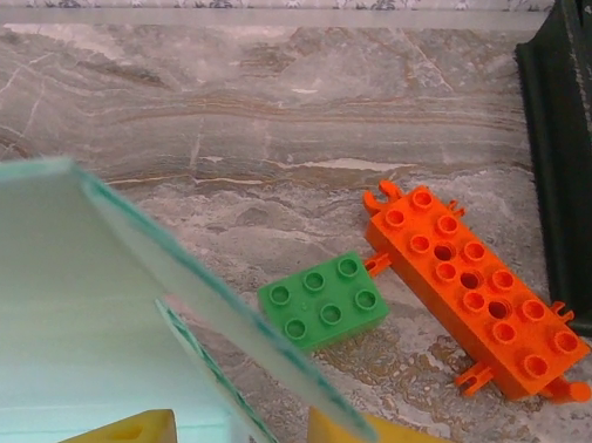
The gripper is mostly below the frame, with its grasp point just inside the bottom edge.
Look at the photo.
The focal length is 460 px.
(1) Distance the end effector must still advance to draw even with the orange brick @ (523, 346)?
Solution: Approximately 3.1 inches
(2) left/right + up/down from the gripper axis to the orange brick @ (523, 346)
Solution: 4.5 inches to the right / 1.5 inches down
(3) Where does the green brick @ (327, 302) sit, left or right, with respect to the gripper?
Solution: Right
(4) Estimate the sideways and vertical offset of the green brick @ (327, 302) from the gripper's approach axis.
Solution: 1.5 inches to the right / 1.2 inches down
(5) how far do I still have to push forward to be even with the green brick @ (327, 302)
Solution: Approximately 3.9 inches
